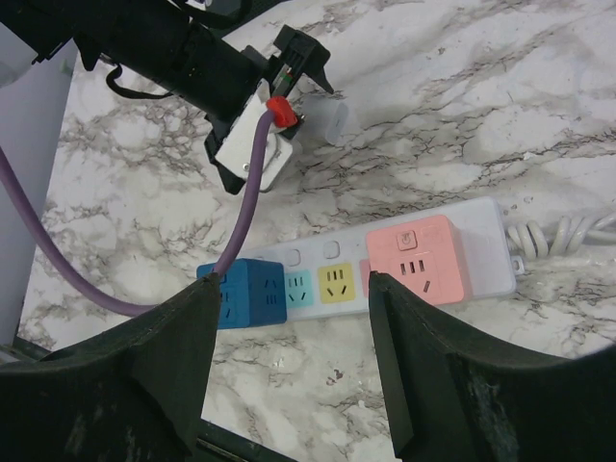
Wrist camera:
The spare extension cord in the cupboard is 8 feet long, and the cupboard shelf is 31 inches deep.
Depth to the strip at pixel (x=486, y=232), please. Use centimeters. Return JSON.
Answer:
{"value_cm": 29.3}
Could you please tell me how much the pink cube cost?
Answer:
I'm sorry, but the price of the pink cube can't be told from a photo.
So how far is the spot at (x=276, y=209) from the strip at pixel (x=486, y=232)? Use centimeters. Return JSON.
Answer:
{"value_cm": 22.1}
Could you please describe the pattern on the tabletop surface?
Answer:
White with grey marble veining
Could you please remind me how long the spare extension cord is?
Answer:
The spare extension cord is 8 feet long.
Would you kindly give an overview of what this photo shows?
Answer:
A white power strip lies on a marble-patterned surface, with a blue cube and a pink cube attached to it and a coiled white cord to the right. A black robotic arm or similar device reaches in from the upper left, and a purple cable with a red end hangs near it. Two dark gripper fingers are visible at the bottom of the view.
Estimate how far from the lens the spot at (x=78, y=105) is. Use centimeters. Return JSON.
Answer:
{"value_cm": 65.3}
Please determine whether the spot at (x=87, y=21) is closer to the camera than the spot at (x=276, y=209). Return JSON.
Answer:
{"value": true}
